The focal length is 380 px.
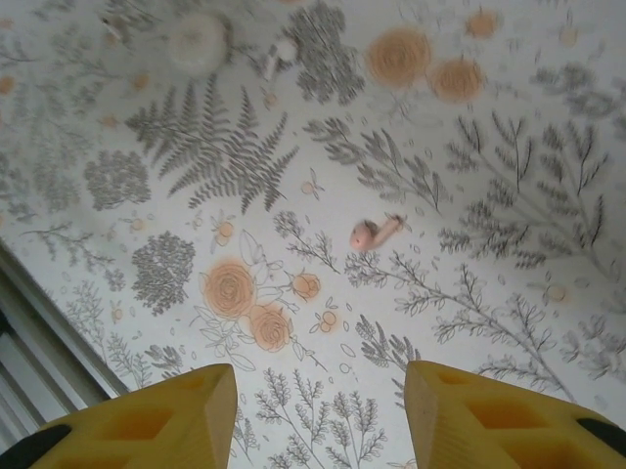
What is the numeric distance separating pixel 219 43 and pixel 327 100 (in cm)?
9.3

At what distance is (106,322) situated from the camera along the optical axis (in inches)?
11.84

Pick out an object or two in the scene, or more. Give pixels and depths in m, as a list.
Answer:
- metal rail (39, 322): 0.327 m

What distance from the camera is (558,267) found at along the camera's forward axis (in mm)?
209

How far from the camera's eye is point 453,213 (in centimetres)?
22.9

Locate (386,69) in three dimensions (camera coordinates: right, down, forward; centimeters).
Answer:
(4.7, -10.9, 25.2)

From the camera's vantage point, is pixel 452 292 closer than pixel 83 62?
Yes

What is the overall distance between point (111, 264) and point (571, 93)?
34.0cm

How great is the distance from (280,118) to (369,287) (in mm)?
134

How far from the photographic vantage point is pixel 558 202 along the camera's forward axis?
0.696ft

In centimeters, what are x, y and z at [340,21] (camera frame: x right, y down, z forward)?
(1.8, -15.0, 26.6)

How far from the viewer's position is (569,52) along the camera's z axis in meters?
0.22

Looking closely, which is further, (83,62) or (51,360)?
(83,62)

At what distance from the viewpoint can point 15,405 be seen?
1.057 ft

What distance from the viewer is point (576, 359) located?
0.20 m

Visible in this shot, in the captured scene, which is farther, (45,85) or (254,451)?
(45,85)

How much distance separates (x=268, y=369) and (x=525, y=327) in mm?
159

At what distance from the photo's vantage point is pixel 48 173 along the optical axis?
340mm
